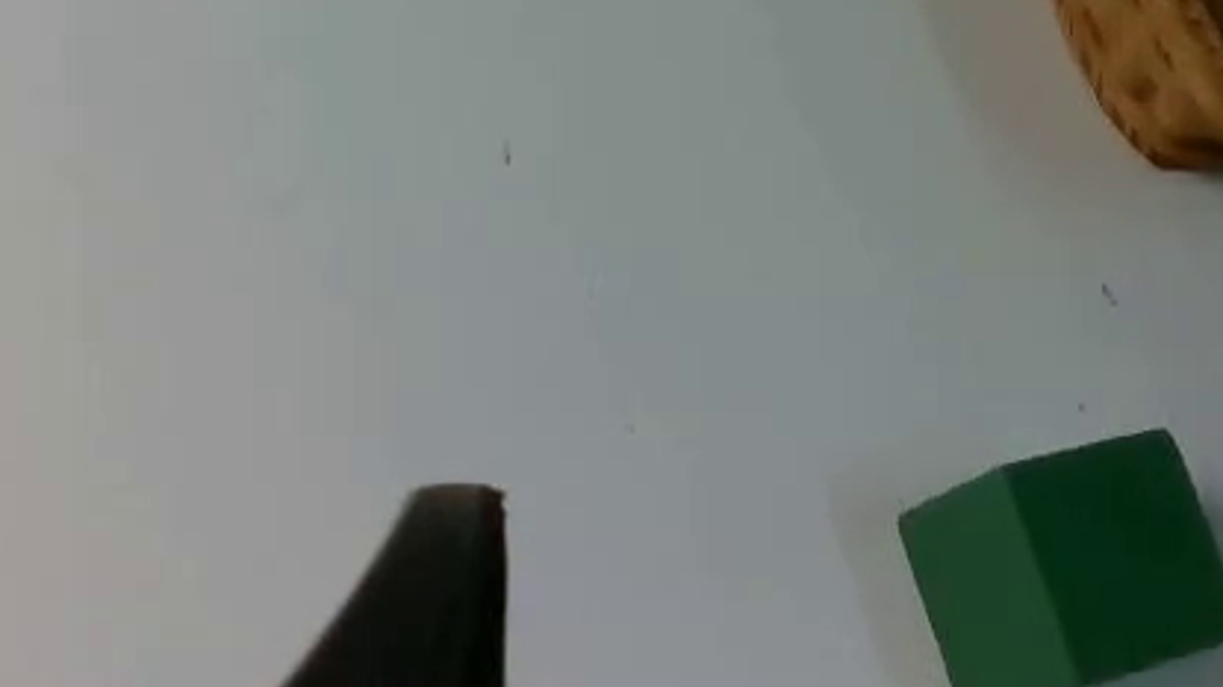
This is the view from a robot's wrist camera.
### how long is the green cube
Around 6.7 cm long.

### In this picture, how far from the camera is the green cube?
That's 40.1 cm.

